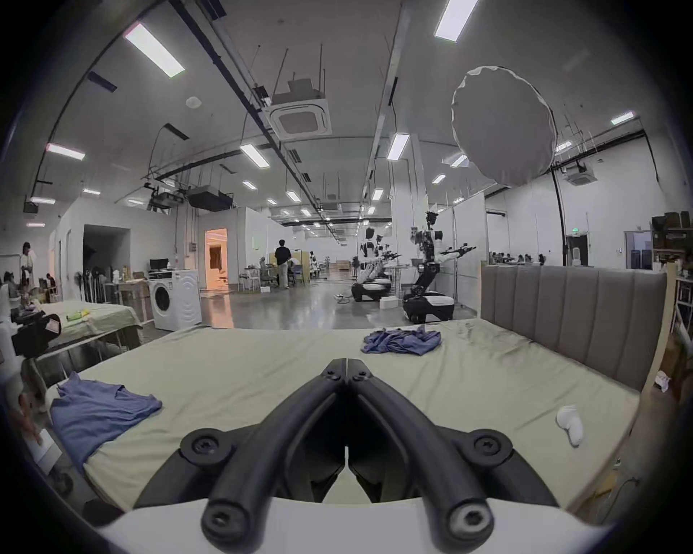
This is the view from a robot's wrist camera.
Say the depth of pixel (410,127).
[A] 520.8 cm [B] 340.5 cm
[A] 520.8 cm

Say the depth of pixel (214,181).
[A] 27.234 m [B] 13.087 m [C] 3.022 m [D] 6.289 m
[D] 6.289 m

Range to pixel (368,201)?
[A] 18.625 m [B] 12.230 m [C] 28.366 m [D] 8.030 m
[D] 8.030 m

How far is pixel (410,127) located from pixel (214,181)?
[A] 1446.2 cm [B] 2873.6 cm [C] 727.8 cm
[C] 727.8 cm

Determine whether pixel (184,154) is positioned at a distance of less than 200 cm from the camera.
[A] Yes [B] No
[B] No

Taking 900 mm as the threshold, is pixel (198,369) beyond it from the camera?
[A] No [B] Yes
[A] No

